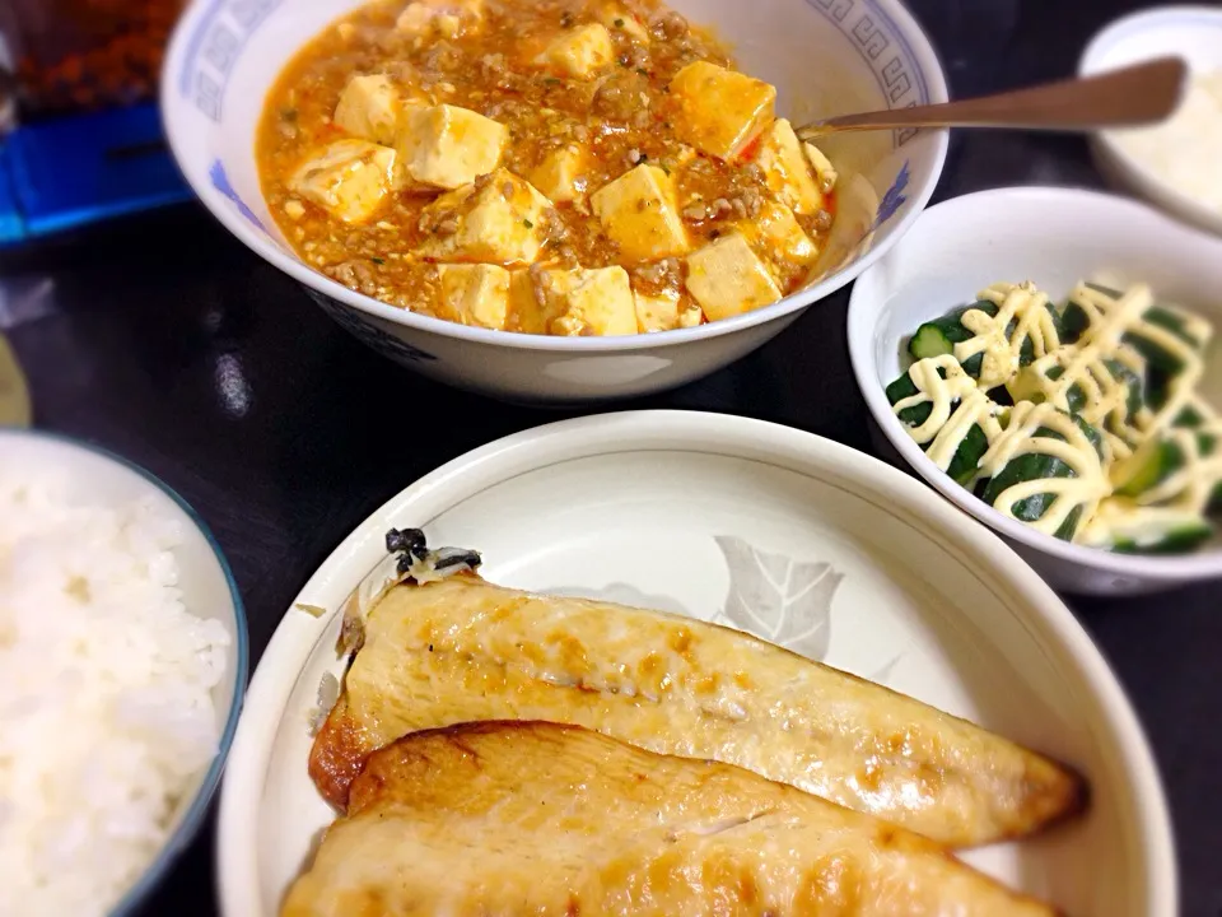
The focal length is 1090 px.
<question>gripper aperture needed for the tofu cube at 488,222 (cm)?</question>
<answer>Best guess: 2.5 cm.</answer>
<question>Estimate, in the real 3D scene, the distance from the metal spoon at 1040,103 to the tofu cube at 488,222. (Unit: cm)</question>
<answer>15.4 cm or so.</answer>
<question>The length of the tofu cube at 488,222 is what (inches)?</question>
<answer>1.6 in or so.</answer>
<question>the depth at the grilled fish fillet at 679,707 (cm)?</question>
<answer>The depth is 26.9 cm.</answer>
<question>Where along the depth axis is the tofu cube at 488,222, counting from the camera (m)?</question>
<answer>Somewhere near 0.318 m.</answer>
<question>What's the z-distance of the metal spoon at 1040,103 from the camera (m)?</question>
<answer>It's about 0.286 m away.</answer>
